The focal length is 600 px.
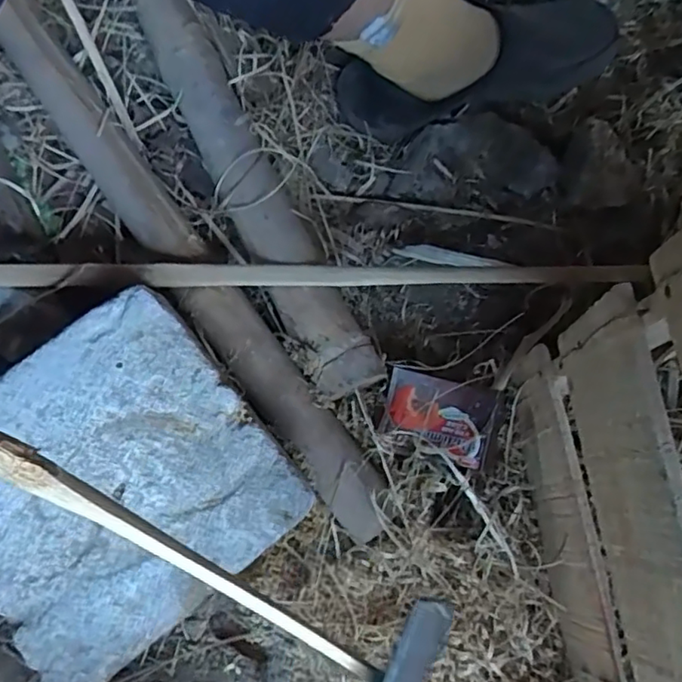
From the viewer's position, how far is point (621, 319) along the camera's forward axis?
0.989ft

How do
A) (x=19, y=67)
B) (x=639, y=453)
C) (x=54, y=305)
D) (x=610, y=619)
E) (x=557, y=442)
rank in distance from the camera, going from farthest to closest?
(x=19, y=67)
(x=54, y=305)
(x=557, y=442)
(x=610, y=619)
(x=639, y=453)

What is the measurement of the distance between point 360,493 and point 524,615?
0.461 feet

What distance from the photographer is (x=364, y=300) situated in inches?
21.27

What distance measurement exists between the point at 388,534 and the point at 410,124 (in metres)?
0.357

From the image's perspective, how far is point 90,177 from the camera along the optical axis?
1.790 ft

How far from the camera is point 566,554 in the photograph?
0.417m

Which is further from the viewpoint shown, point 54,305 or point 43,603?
point 54,305

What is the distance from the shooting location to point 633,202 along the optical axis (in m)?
0.543

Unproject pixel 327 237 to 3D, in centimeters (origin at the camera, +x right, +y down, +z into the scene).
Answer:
(-1.3, -9.3, 54.3)

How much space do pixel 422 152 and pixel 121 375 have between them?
34.8cm

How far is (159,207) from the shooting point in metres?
0.500

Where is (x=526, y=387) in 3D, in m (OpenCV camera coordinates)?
(0.142, 0.035, 0.459)

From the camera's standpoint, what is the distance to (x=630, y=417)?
307 millimetres

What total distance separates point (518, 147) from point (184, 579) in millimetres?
462

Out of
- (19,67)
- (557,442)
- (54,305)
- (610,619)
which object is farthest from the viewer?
(19,67)

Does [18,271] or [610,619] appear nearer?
[610,619]

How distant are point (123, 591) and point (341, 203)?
1.245ft

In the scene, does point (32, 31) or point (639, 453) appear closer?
point (639, 453)

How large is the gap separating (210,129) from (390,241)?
0.619 ft

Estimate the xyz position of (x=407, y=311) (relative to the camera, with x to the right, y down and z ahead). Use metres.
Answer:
(0.061, -0.027, 0.555)

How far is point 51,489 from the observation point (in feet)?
0.860

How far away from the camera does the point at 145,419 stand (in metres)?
0.389
